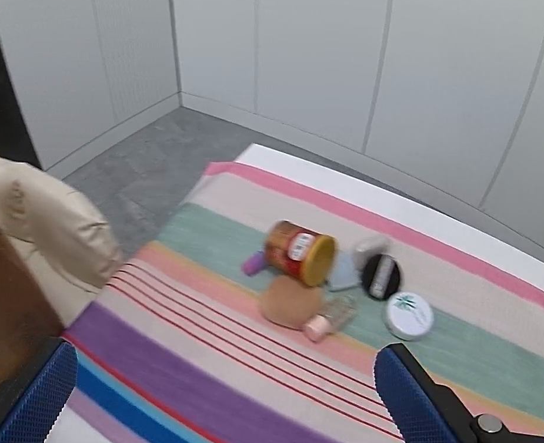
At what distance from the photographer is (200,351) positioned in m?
0.34

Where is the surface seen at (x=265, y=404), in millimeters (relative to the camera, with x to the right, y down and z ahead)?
(-2, 168, 305)

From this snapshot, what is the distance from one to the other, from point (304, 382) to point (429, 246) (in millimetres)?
259

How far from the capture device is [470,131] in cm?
98.3

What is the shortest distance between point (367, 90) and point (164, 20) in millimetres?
871

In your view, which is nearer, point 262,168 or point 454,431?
point 454,431

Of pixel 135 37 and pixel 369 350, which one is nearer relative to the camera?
pixel 369 350

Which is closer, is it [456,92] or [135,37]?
[456,92]

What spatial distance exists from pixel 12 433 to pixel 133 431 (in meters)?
0.27

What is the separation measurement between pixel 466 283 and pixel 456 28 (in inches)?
30.98

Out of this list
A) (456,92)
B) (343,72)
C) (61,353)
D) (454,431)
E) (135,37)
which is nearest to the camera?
(454,431)

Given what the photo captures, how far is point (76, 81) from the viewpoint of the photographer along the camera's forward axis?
1.09 metres

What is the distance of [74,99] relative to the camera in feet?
3.66

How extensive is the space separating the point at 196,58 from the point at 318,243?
131.7cm

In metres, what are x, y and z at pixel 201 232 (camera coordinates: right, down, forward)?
(-0.089, 0.014, 0.451)

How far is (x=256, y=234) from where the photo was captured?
454 millimetres

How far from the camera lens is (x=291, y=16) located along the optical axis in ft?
3.54

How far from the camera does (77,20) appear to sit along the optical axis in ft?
3.17

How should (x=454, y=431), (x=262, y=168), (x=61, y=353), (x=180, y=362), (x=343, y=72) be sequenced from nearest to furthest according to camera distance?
1. (x=454, y=431)
2. (x=61, y=353)
3. (x=180, y=362)
4. (x=262, y=168)
5. (x=343, y=72)

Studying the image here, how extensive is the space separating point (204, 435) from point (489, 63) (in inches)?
42.68

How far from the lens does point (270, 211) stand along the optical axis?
0.49 m

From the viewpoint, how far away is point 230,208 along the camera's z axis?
1.590ft

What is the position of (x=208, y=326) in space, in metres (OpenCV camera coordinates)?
(-0.064, 0.108, 0.358)
